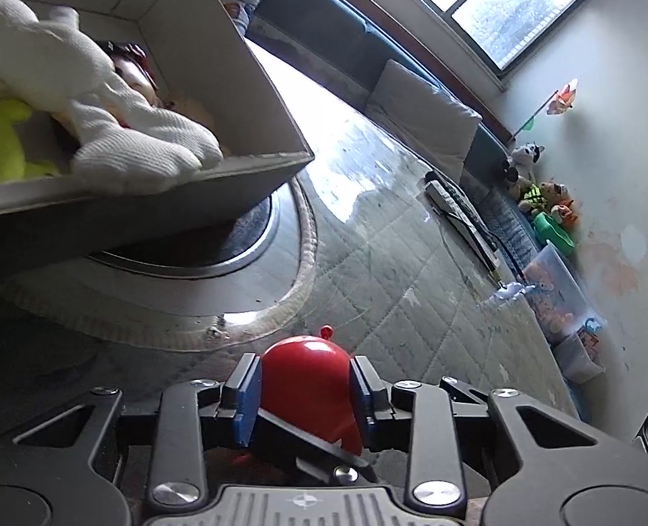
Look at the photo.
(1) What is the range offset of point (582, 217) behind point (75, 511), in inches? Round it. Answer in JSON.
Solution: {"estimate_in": 83}
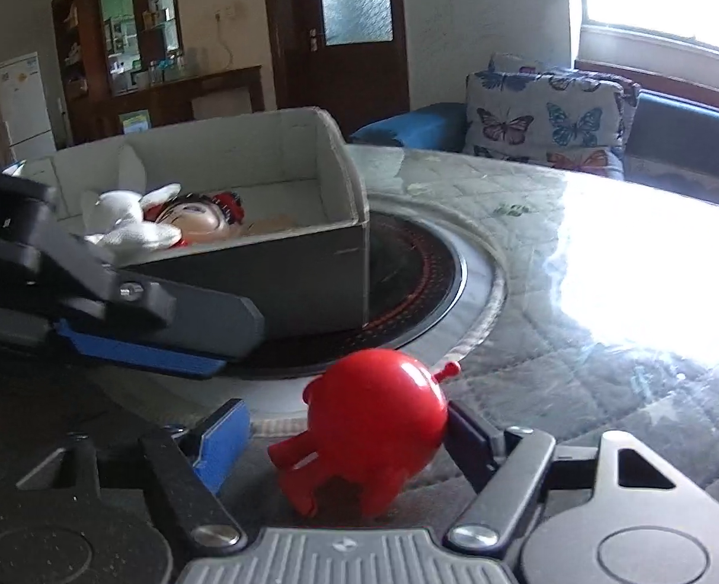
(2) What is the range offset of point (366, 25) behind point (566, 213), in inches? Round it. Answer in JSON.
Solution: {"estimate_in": 73}
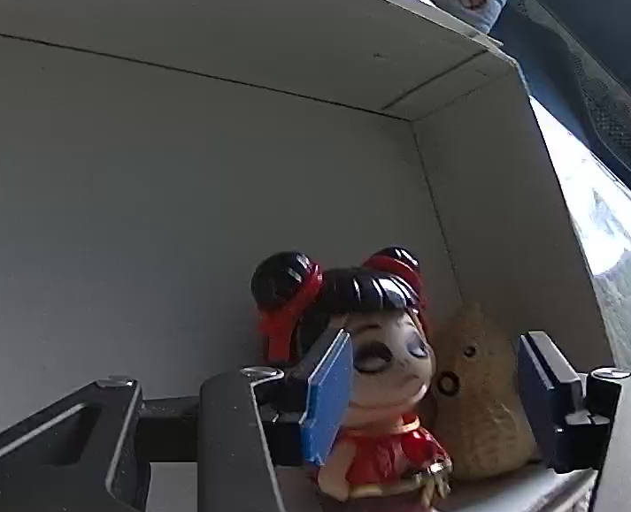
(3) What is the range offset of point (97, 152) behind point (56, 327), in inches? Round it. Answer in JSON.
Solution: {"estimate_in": 1}
